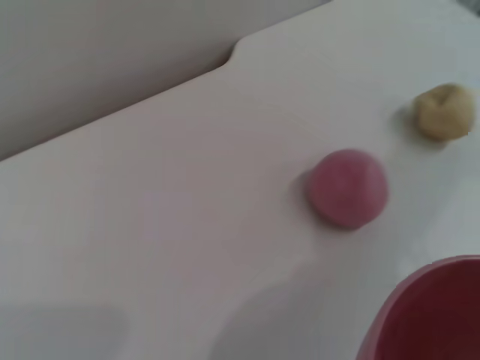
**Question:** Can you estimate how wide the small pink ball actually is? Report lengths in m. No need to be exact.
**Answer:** 0.06 meters, roughly.

